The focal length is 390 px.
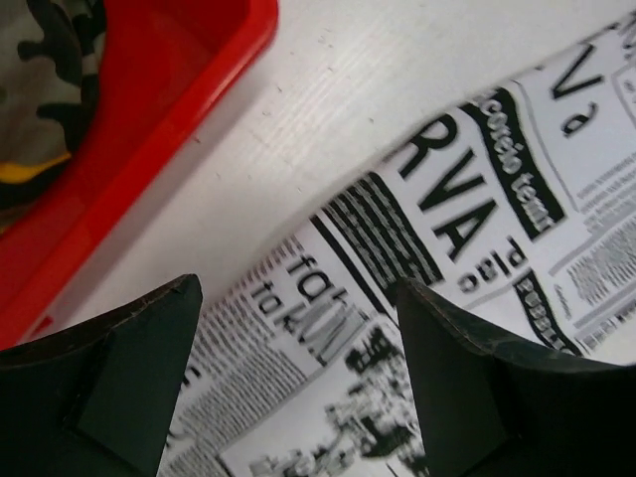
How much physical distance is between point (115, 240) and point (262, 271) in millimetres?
98

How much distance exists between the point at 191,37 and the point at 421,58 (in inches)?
5.89

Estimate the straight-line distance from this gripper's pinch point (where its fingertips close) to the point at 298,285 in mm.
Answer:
103

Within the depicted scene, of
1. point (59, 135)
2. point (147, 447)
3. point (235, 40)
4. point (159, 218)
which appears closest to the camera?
point (147, 447)

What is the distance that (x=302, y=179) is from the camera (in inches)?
10.26

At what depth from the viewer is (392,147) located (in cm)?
26.5

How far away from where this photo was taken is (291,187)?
261 mm

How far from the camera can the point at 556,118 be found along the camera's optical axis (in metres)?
0.274

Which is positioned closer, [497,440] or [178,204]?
[497,440]

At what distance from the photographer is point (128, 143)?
0.239m

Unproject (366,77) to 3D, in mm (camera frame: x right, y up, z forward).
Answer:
(37, 109, 257)

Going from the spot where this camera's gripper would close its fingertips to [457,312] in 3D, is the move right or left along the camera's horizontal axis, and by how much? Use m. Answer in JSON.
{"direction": "right", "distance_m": 0.045}

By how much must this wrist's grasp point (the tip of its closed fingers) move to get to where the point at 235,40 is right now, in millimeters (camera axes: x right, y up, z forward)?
(-28, 105, 20)

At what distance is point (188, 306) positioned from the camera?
0.135 metres

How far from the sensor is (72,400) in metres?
0.071

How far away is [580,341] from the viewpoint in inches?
11.87

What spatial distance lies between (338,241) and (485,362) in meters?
0.180

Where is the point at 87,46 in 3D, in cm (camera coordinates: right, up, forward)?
(-12.2, 10.8, 21.2)

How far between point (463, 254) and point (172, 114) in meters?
0.204

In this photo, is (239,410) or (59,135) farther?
(239,410)

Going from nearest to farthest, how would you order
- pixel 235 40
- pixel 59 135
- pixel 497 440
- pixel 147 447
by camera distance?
pixel 497 440, pixel 147 447, pixel 235 40, pixel 59 135

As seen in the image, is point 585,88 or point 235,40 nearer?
point 235,40

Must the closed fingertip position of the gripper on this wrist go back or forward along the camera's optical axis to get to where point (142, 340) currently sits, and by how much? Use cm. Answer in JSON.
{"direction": "back", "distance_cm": 4.9}

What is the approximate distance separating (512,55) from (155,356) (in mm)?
291

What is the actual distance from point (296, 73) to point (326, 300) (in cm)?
14.9

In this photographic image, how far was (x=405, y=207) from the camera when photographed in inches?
10.05

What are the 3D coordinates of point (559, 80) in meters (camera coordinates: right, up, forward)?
(0.176, 0.114, 0.272)
